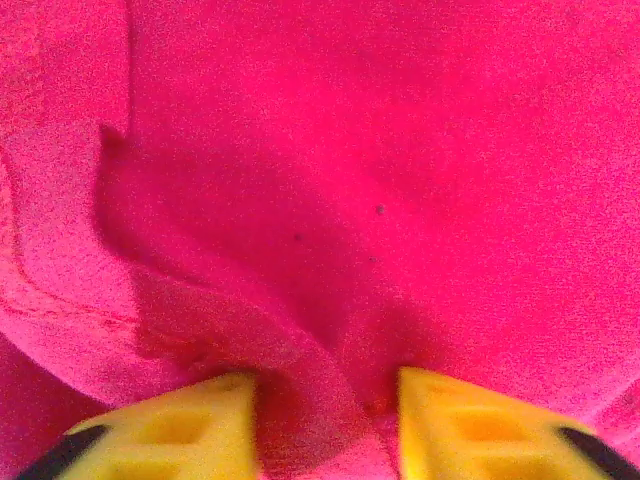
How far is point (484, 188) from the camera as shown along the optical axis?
0.284ft

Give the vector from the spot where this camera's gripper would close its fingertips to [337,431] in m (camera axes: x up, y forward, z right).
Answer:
(-0.015, 0.010, 0.002)

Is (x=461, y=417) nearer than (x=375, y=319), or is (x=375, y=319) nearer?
(x=461, y=417)

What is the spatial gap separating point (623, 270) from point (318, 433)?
8.4cm

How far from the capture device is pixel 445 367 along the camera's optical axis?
91mm

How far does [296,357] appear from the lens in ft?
0.311

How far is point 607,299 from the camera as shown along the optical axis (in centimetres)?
8.9

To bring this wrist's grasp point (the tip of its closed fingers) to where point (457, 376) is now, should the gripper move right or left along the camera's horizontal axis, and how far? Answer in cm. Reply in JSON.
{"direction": "right", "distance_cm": 2.9}

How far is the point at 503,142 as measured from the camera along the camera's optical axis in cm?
8.6

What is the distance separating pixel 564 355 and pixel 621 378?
0.050ft

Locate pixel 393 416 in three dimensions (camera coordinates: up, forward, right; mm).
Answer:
(-47, 105, 18)

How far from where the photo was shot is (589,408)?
3.57 inches

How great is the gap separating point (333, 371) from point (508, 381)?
4.1 cm

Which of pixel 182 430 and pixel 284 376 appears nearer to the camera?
pixel 182 430

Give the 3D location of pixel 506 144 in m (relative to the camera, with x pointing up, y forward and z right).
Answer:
(0.021, 0.086, 0.040)

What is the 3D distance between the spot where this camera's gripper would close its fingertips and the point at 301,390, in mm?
10

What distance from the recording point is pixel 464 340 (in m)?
0.087

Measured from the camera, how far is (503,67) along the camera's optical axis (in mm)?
81

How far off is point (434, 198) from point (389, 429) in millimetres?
64

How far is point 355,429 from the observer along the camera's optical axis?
4.09 inches

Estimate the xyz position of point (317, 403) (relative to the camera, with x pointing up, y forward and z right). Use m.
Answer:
(-0.042, 0.100, -0.002)

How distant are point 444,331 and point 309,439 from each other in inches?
1.89

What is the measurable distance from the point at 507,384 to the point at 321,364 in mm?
43
